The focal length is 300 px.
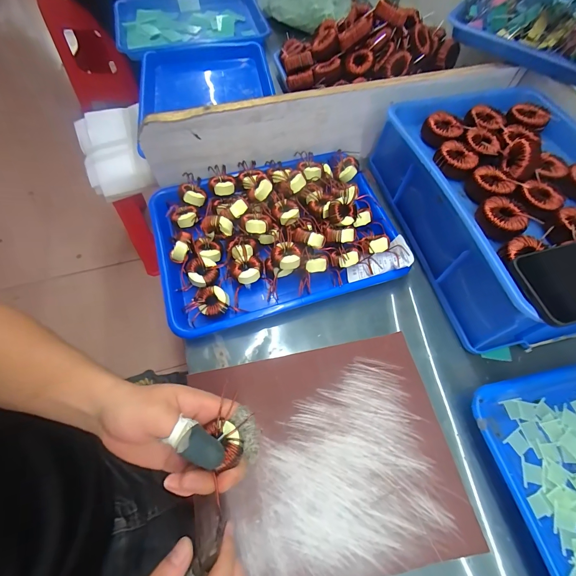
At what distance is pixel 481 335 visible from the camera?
0.37 meters

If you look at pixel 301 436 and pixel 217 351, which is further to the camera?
pixel 217 351

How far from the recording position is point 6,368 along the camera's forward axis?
28.9 centimetres

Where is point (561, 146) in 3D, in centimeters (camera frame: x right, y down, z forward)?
(36.5, -18.9, 40.6)

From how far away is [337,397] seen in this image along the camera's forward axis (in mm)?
363

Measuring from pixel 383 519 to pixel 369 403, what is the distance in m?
0.11

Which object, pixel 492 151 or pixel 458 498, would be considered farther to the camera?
pixel 492 151

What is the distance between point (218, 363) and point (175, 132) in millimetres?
314

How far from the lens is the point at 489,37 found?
456 millimetres

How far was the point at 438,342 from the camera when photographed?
1.275 ft

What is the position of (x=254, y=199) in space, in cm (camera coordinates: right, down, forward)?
(-4.7, -12.5, 43.4)

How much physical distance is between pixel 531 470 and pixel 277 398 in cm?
28.3

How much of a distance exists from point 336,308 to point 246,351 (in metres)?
0.14

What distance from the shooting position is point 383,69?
1.668ft

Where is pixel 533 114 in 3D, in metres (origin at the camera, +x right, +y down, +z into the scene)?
(0.330, -0.234, 0.410)

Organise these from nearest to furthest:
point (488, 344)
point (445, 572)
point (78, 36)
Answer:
point (445, 572)
point (488, 344)
point (78, 36)

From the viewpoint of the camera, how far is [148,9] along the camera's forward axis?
0.70m

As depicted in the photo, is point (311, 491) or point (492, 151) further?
point (492, 151)

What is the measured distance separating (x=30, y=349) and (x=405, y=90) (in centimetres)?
56.7

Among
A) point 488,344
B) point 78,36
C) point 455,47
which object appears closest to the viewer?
point 488,344

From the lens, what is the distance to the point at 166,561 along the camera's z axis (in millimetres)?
237

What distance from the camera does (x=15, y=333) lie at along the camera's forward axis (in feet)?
1.00

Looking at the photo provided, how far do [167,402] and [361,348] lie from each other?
0.24 metres
